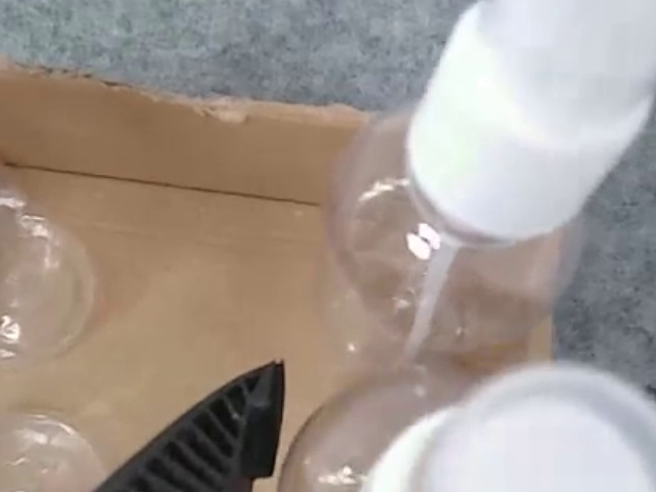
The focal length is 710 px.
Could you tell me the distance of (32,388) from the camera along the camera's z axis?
224 millimetres

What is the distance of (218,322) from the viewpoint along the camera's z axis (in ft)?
0.77

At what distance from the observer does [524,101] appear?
0.08m

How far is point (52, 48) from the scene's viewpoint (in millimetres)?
260

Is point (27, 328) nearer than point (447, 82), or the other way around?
point (447, 82)

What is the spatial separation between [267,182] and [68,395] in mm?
91

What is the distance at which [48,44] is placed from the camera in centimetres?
26.0

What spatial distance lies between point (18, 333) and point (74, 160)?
0.06 meters

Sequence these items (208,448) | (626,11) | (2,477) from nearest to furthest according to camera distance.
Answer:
1. (626,11)
2. (208,448)
3. (2,477)

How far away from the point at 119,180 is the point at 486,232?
0.577ft

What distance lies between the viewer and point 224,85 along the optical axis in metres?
0.26

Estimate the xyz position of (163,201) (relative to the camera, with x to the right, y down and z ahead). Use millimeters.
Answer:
(-56, -15, 247)

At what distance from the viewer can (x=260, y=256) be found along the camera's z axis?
9.46 inches

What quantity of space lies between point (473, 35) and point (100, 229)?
0.18m

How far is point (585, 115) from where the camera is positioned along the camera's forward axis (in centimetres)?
8.2

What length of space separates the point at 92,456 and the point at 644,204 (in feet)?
0.64

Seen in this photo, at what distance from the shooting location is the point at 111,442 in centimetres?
21.9

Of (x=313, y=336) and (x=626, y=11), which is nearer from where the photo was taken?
(x=626, y=11)

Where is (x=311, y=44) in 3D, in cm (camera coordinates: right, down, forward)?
(-0.6, -7.3, 26.4)

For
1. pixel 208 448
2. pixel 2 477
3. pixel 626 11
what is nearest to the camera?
pixel 626 11

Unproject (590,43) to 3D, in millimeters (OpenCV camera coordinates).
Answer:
(27, -21, 74)

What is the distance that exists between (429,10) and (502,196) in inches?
7.69

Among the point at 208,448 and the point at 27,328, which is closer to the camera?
the point at 208,448
